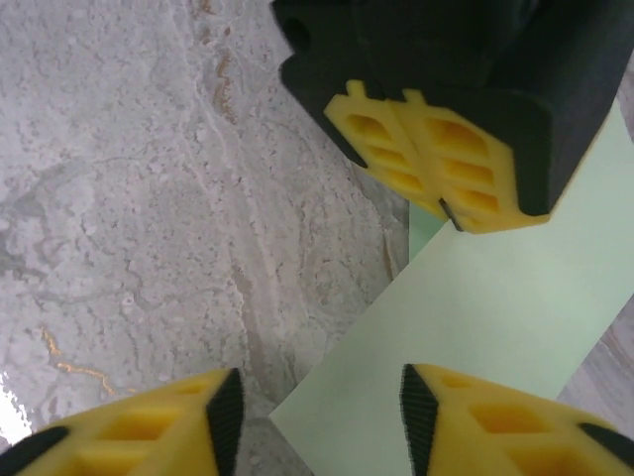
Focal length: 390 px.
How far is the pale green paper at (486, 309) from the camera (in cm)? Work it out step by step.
Physical size: about 7.7 cm
Endpoints: (422, 250), (565, 381)
Apparent size = sqrt((565 - 422)^2 + (381 - 250)^2) = 194 px
Distance from the camera = focal length * physical size / apparent size = 390 * 7.7 / 194 = 15.5 cm
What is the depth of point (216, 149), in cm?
14.9
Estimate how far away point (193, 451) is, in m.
0.065
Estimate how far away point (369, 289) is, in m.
0.147
